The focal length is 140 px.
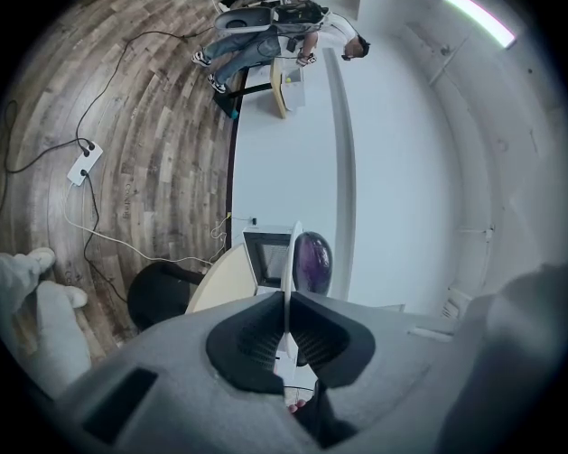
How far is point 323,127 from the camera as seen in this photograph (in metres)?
1.360

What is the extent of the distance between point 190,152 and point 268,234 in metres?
1.164

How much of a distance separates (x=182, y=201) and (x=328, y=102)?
1.994 metres

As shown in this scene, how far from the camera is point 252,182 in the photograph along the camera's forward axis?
1.559 m

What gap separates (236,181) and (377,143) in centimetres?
166.3

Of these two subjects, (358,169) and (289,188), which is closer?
(358,169)

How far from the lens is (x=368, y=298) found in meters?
1.243

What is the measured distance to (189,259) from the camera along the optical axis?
1.082 m

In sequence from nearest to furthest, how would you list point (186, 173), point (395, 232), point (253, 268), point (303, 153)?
point (253, 268)
point (186, 173)
point (395, 232)
point (303, 153)

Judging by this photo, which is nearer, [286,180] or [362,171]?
[362,171]

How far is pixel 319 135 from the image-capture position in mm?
1379

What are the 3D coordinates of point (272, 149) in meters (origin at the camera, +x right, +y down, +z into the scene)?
(-0.141, -0.925, 1.492)

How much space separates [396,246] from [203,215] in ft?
6.551

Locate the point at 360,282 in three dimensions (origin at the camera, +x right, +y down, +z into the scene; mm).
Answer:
(792, 574, 1251)

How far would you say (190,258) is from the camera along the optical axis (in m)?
1.100

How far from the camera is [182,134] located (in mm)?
871

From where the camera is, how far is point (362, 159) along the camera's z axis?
117.9 centimetres

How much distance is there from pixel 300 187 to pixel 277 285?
1.101 m

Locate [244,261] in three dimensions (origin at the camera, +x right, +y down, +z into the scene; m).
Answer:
(-0.176, 0.152, 0.583)

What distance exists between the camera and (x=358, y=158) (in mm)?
1186

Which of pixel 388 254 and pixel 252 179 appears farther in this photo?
pixel 252 179

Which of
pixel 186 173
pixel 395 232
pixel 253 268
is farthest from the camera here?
pixel 395 232

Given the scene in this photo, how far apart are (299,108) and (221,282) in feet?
6.527
